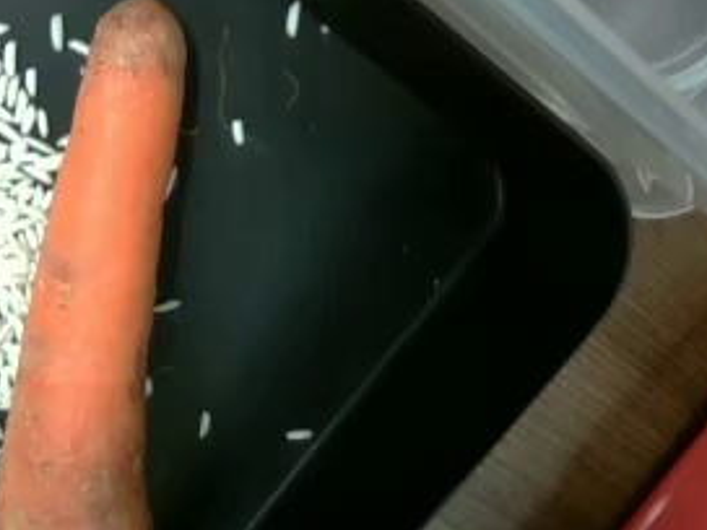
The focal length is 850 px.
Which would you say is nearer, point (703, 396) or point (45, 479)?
point (45, 479)

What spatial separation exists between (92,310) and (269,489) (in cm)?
7.7

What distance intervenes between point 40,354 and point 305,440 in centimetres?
7.3

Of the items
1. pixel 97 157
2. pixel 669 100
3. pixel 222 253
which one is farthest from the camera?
pixel 222 253

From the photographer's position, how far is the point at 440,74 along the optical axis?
0.174m

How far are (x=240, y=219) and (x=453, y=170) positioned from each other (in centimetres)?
5.0

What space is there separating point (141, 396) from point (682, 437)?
6.03 inches

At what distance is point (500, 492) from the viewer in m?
0.234

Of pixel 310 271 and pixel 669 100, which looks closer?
pixel 669 100

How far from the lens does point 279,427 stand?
0.209 metres

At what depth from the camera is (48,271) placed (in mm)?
163

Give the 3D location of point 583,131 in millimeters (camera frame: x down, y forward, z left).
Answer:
(-25, 156, -42)

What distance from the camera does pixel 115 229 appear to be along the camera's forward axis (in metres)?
0.162

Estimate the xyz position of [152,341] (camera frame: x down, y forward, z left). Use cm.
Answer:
(1.8, 19.3, 4.7)

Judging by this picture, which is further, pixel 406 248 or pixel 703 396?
pixel 703 396

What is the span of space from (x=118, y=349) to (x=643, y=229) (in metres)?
0.131

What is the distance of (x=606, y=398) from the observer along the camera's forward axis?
231mm

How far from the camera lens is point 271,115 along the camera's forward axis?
0.181 m

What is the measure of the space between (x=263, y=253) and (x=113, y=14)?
62mm

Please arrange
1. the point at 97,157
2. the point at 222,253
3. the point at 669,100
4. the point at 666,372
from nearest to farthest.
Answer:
the point at 669,100, the point at 97,157, the point at 222,253, the point at 666,372

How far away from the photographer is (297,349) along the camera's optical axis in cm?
20.2

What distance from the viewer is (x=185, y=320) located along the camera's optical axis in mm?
193

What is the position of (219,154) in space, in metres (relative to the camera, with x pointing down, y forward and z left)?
(-0.024, 0.181, 0.029)
